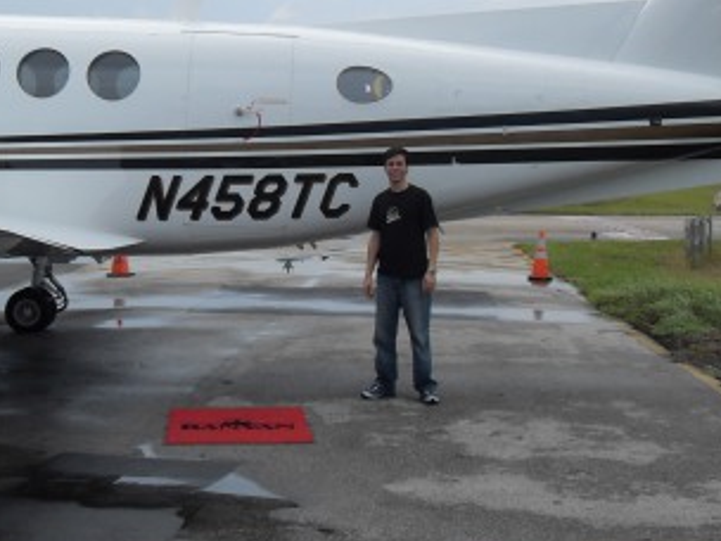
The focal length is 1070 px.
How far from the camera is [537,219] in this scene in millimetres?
36961

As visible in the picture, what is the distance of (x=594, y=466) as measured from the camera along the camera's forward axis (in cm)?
679

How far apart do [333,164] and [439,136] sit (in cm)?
92

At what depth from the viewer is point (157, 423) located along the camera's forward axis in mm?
7891

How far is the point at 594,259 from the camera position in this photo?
20.0 meters

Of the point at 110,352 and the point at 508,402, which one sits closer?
the point at 508,402

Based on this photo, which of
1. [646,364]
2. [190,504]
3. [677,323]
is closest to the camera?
[190,504]

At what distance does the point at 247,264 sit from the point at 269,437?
41.0 ft

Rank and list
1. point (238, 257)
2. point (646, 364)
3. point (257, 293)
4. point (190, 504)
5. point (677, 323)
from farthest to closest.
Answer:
1. point (238, 257)
2. point (257, 293)
3. point (677, 323)
4. point (646, 364)
5. point (190, 504)

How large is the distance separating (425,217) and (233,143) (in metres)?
1.71

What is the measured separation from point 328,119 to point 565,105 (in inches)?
77.1

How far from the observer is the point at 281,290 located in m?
15.8

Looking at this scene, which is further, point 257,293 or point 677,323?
point 257,293

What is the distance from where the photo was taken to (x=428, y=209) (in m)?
8.50

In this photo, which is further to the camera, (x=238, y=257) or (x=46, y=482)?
(x=238, y=257)

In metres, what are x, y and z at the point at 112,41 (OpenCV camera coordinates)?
(-2.06, -1.91, 8.82)

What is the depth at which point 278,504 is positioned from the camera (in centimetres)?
605

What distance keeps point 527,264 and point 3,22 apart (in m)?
12.9

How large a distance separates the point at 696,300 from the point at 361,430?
7.06m

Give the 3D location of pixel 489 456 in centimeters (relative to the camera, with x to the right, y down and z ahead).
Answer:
(84, 120, 703)

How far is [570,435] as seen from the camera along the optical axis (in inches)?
298

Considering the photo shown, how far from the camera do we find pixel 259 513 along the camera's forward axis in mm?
5876

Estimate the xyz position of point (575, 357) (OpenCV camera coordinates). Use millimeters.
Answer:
(2108, 842, 10550)
